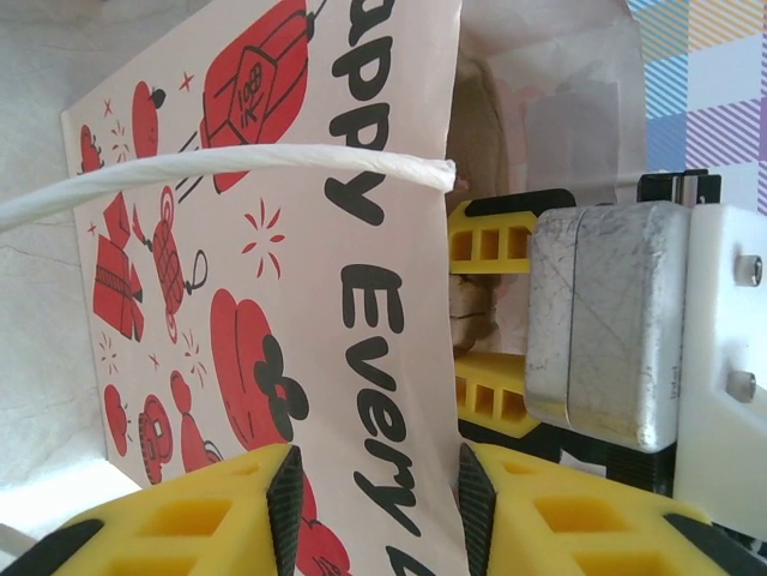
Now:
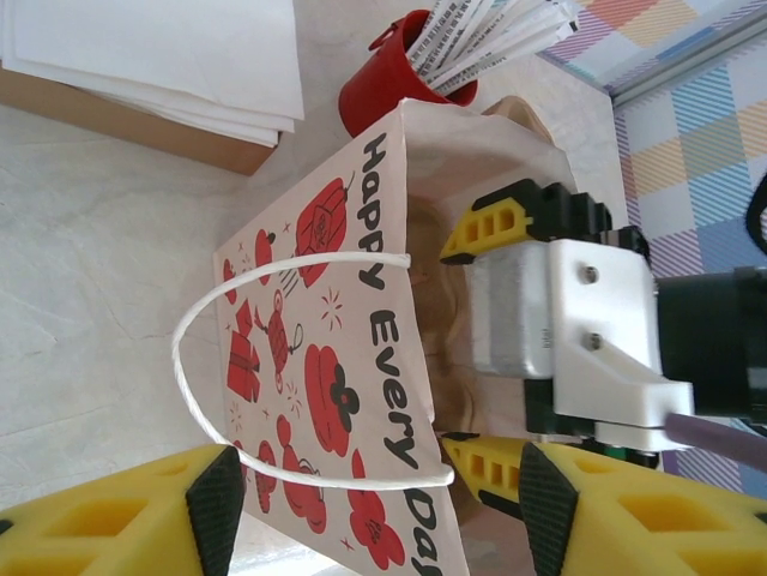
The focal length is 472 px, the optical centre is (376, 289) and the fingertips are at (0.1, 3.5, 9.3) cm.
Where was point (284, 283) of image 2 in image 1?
[178, 179]
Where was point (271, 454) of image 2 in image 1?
[164, 415]
